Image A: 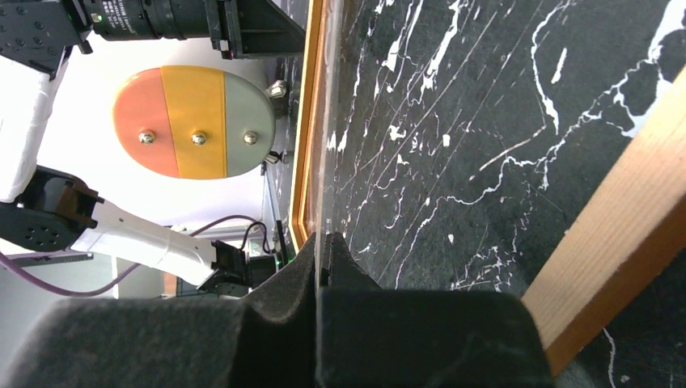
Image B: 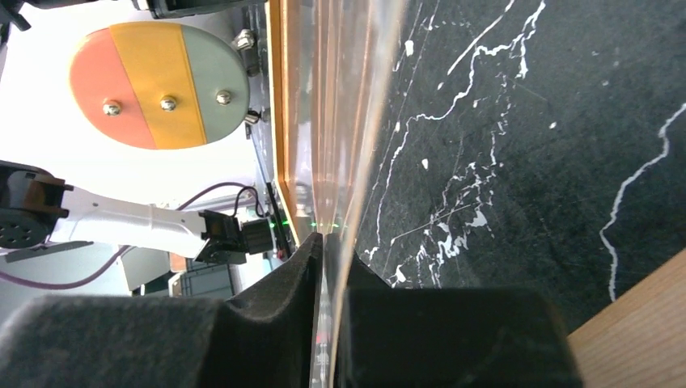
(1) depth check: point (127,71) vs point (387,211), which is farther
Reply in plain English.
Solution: Point (127,71) is the farther one.
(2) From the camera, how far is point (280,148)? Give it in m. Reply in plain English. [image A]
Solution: 0.640 metres, roughly.
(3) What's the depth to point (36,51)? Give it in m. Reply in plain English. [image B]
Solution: I'd estimate 0.560 metres.
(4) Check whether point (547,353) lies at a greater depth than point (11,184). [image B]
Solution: nope
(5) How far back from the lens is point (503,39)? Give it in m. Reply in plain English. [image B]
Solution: About 0.100 metres from the camera.
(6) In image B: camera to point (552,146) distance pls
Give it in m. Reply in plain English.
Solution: Maybe 0.092 metres.
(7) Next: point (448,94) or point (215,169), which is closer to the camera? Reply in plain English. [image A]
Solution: The nearer one is point (448,94).
